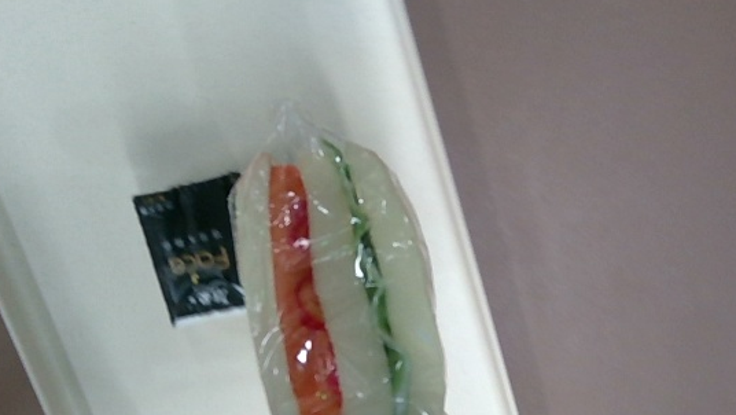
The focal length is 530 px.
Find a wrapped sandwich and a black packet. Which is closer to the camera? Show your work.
Wrapped sandwich: pixel (346, 360), depth ~ 12.1 cm
Black packet: pixel (195, 264), depth ~ 27.5 cm
Compare the depths: 12.1 < 27.5
Closer to the camera: wrapped sandwich
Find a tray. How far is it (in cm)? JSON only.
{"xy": [85, 85], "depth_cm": 28.9}
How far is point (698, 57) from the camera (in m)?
0.282
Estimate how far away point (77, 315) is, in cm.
31.1
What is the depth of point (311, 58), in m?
0.284
